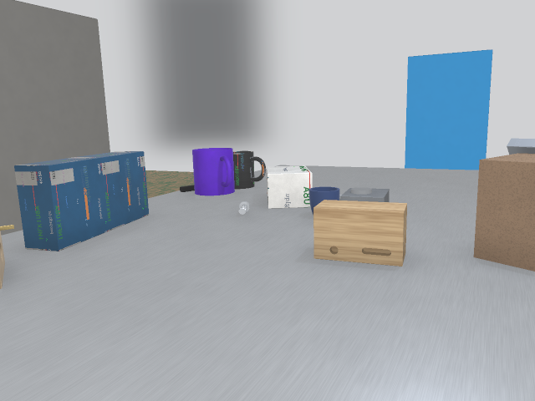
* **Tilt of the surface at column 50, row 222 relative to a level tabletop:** 90°
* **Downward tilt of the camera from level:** 11°
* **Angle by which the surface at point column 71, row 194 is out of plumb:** 0°
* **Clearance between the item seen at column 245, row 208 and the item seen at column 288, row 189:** 37 millimetres
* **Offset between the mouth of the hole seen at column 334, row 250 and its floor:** 7 millimetres
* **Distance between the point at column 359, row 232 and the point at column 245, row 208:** 292 millimetres
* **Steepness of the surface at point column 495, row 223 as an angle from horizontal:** 90°
